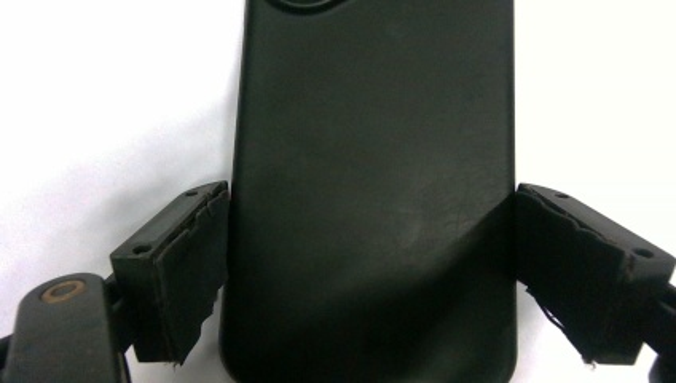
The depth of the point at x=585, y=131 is 4.7 inches.
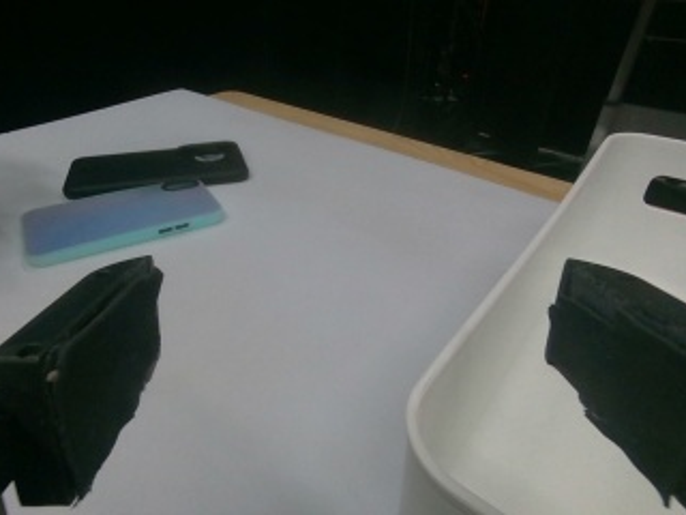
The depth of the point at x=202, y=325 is 10.7 inches.
